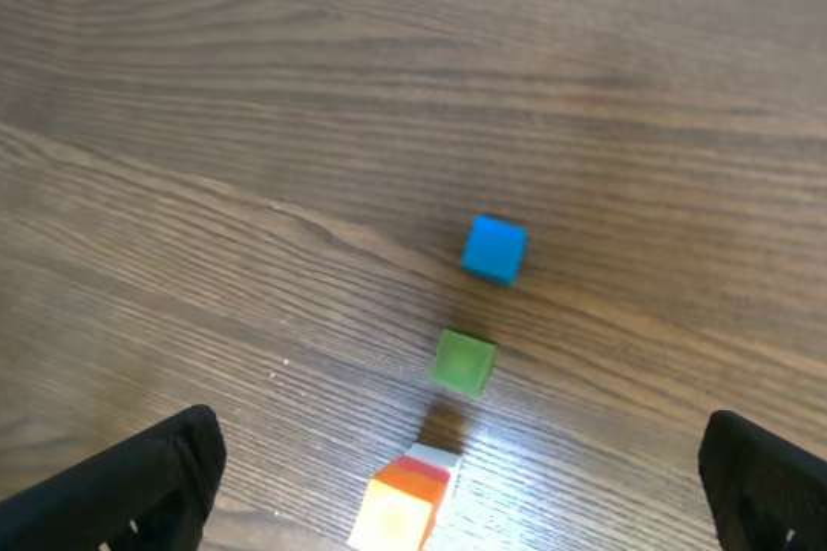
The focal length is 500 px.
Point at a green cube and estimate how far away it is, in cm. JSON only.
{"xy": [464, 363], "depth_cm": 24.0}
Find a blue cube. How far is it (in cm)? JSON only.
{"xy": [493, 250], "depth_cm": 24.5}
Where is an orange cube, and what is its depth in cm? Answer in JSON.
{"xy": [412, 489], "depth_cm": 19.4}
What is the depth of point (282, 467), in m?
0.270
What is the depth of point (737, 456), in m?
0.084
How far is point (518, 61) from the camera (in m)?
0.287
